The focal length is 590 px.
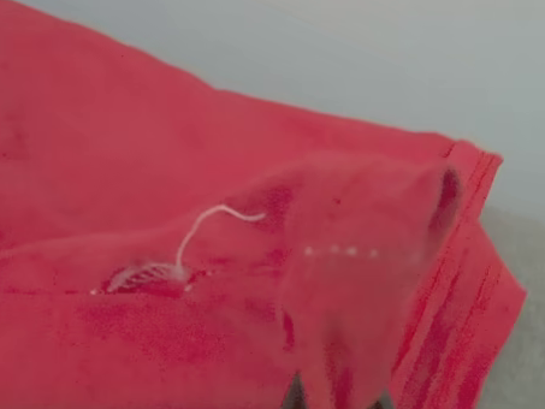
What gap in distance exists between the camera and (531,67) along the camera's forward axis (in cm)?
32.9

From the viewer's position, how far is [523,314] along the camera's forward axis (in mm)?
230

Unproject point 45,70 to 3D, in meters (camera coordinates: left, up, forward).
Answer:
(0.114, 0.067, 0.320)

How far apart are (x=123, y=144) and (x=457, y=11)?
186 mm

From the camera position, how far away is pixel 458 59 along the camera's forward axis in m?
0.340

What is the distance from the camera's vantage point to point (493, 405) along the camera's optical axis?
20.4cm

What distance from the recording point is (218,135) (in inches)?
11.73

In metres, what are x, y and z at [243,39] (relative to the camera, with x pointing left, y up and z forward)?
(0.017, 0.101, 0.383)

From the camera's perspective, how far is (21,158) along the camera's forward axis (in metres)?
0.287

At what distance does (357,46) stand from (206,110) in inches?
4.20

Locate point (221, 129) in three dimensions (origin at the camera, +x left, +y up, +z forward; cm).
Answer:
(2.4, 3.6, 30.0)

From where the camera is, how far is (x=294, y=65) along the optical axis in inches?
14.86

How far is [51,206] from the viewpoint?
0.891ft

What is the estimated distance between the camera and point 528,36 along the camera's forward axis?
31.6cm
